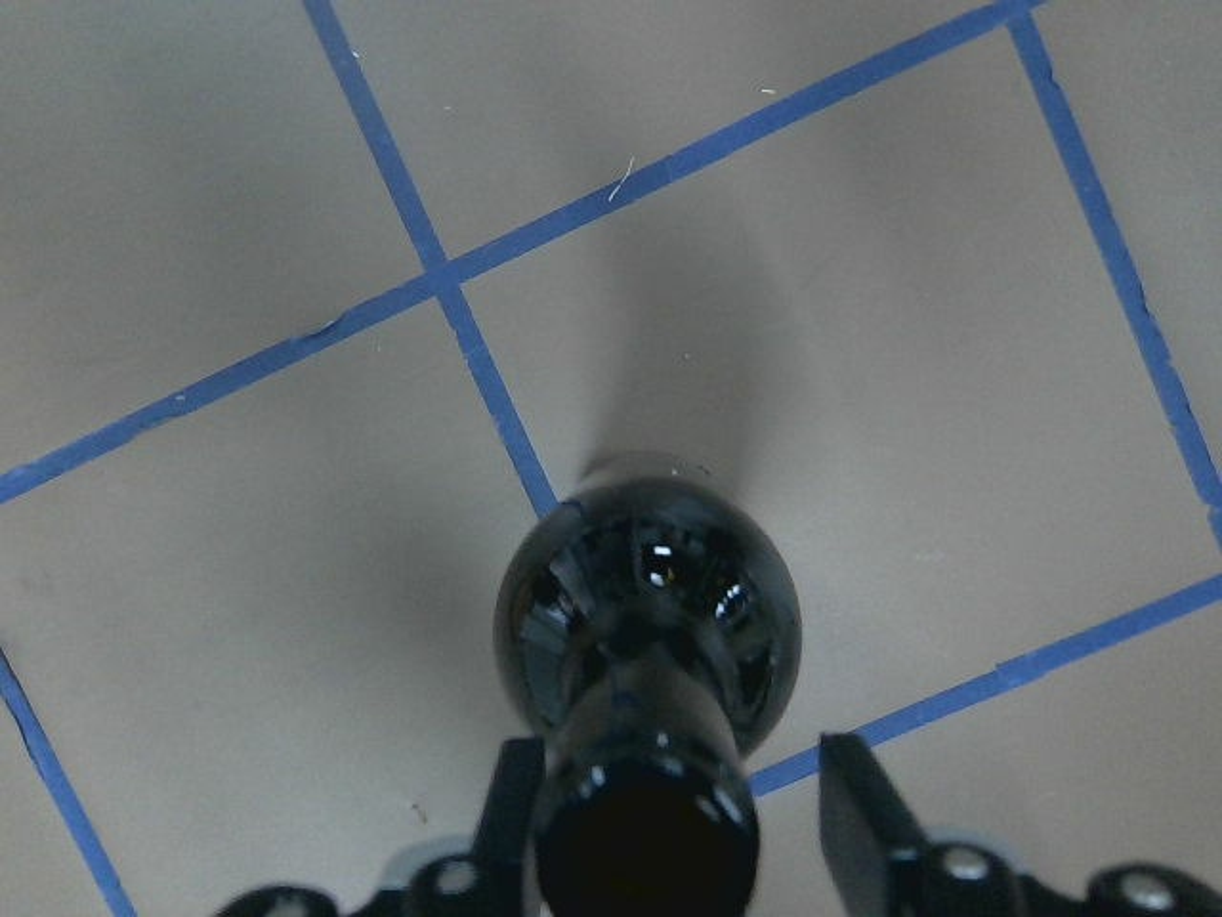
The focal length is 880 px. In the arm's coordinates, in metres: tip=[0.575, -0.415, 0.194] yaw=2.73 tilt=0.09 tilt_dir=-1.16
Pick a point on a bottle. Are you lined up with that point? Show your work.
Bottle: at (642, 629)
Where the gripper would land: (682, 784)
Error right in the picture ≈ -0.007 m
Error up in the picture ≈ 0.026 m
Picture right, in the arm's axes = (cos(yaw), sin(yaw)) = (cos(2.73), sin(2.73)) = (-0.916, 0.400)
Picture up, in the arm's axes = (-sin(yaw), cos(yaw)) = (-0.400, -0.916)
Move = error right × picture right + error up × picture up = -0.007 × (-0.916, 0.400) + 0.026 × (-0.400, -0.916) = (-0.004, -0.027) m
New position = tip + move = (0.575, -0.415) + (-0.004, -0.027) = (0.571, -0.442) m
Length of the move = √((-0.004)² + (-0.027)²) = 0.027 m
Lined up (within 0.02 m)? 0.027 ≥ 0.02, so no
